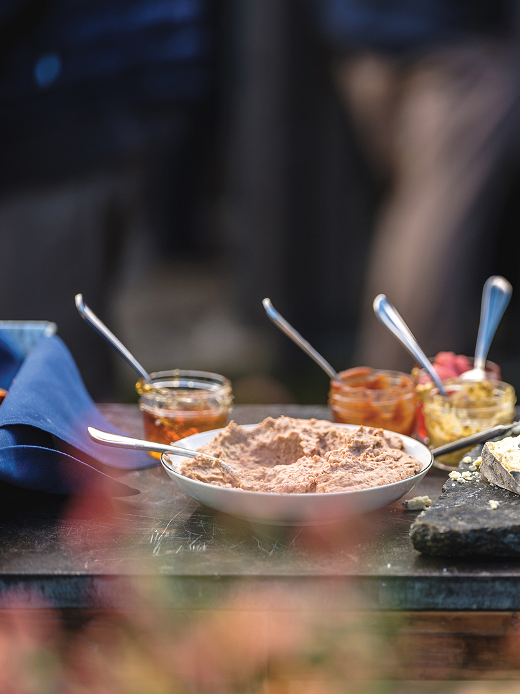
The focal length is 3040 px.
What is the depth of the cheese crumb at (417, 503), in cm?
236.8
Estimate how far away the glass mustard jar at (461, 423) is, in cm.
246.2
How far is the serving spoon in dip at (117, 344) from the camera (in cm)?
248.1
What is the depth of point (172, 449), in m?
2.349
